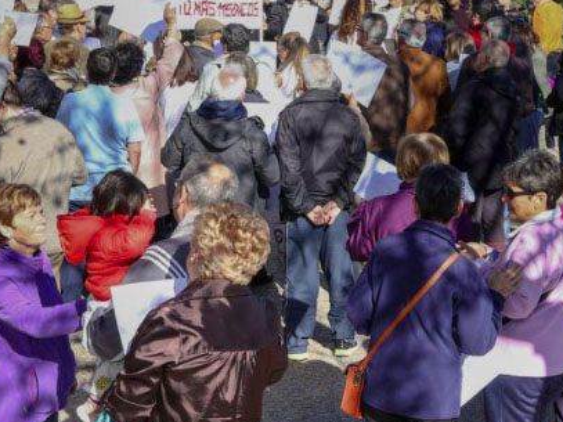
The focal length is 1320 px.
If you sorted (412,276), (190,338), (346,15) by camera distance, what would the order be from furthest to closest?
1. (346,15)
2. (412,276)
3. (190,338)

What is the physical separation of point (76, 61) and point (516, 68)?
4.03 metres

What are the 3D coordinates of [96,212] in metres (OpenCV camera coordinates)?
(-0.76, 0.01, 5.39)

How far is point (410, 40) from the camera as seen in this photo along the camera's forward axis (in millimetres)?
11359

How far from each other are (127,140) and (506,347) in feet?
10.5

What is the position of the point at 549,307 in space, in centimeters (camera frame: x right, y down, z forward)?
(106, 38, 526)

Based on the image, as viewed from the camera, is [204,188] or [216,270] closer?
[216,270]

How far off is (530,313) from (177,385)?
168 centimetres

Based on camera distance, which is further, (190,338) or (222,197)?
(222,197)

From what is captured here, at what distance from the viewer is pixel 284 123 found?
26.1 feet

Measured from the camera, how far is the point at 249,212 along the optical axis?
4.31 meters

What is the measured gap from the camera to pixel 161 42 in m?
10.4

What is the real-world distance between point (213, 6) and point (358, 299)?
640 centimetres

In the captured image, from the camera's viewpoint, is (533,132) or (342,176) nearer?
(342,176)

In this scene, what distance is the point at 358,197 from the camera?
8.75 metres

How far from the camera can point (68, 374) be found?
16.4 feet

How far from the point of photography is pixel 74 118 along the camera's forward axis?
7.71m

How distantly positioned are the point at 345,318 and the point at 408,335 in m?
3.39

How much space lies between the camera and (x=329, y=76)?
7.88m

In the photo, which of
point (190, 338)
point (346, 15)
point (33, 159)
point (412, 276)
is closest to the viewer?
point (190, 338)

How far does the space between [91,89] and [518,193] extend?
10.8 ft

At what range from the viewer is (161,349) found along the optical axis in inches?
160

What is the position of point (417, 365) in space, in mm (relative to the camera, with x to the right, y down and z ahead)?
(498, 569, 4885)
